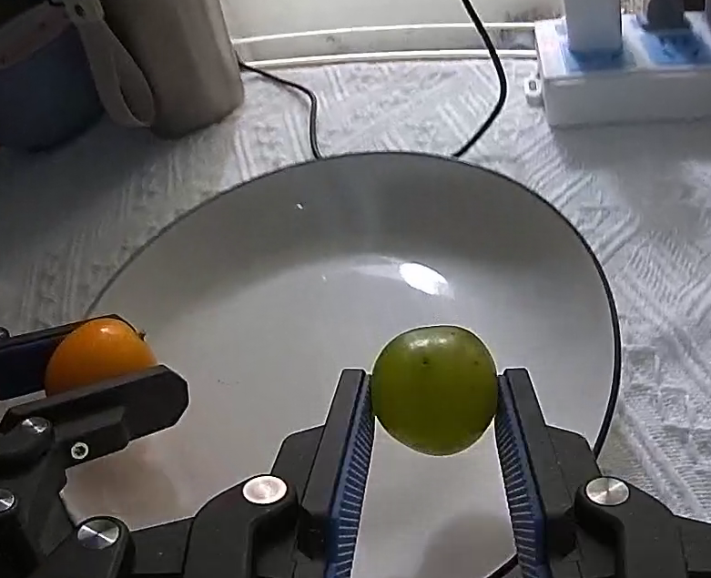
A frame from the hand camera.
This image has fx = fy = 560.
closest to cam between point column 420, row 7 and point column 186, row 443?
point column 186, row 443

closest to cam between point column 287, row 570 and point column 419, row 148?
point column 287, row 570

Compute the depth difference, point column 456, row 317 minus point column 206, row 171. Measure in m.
about -0.115 metres

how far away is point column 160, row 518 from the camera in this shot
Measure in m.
about 0.156 metres

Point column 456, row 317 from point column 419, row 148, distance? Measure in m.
about 0.110 metres

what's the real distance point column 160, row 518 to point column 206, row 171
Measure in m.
about 0.196 metres

